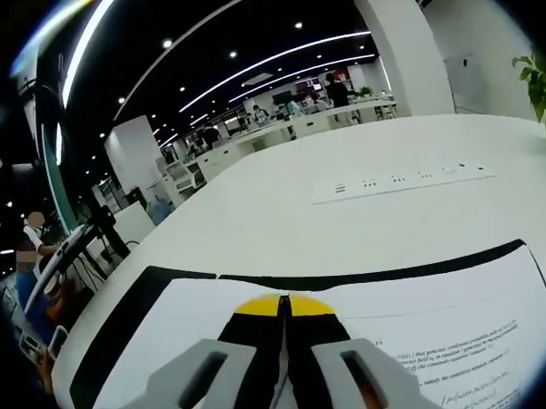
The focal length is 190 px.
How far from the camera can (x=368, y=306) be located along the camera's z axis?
0.091m

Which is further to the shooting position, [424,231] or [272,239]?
[272,239]

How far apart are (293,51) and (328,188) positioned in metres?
5.037

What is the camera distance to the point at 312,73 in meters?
5.115

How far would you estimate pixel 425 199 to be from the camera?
160 mm

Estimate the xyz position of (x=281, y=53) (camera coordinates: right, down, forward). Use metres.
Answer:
(0.151, -3.733, 3.626)

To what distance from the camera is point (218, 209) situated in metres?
0.371

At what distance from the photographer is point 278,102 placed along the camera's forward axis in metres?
4.874

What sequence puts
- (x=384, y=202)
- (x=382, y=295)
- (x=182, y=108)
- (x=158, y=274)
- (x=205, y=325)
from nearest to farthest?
(x=382, y=295)
(x=205, y=325)
(x=384, y=202)
(x=158, y=274)
(x=182, y=108)

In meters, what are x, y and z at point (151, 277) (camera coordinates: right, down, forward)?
(-0.186, 0.108, 0.233)

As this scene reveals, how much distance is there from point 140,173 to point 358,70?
6.990 metres

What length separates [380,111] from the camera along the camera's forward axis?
140.54 inches

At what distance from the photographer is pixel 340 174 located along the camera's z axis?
0.300 m

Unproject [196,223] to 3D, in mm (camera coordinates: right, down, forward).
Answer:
(-150, 36, 356)

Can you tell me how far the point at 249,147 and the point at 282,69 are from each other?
4.346 meters

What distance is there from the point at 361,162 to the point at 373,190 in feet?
0.384

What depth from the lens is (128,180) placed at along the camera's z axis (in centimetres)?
344.6

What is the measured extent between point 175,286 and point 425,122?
2.490 ft

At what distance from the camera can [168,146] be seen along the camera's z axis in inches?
200.62

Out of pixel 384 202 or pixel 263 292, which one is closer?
pixel 263 292

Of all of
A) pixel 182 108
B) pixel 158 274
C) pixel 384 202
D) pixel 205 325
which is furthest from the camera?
pixel 182 108

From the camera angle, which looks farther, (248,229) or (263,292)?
(248,229)

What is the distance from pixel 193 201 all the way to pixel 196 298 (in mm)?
404
